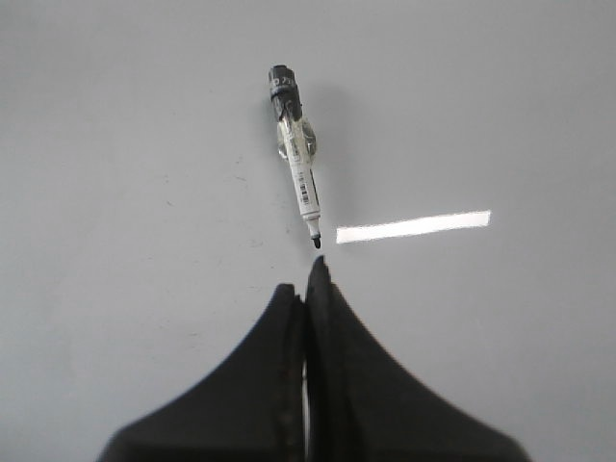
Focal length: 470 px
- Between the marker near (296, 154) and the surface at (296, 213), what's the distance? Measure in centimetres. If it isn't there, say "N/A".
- 4.7 cm
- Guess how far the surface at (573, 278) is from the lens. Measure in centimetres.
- 35.2 cm
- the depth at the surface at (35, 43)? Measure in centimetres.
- 37.8 cm
